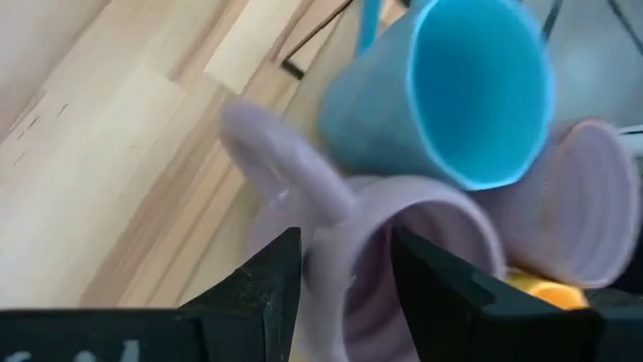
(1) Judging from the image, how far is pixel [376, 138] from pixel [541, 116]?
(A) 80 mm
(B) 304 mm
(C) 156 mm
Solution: A
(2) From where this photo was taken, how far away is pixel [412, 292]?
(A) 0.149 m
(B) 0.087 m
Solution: B
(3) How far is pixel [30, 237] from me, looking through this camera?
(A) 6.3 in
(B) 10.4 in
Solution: B
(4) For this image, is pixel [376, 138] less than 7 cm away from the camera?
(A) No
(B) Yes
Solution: A
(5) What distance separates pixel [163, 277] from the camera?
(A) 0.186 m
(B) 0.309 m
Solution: B
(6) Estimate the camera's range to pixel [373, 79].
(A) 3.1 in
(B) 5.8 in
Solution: B
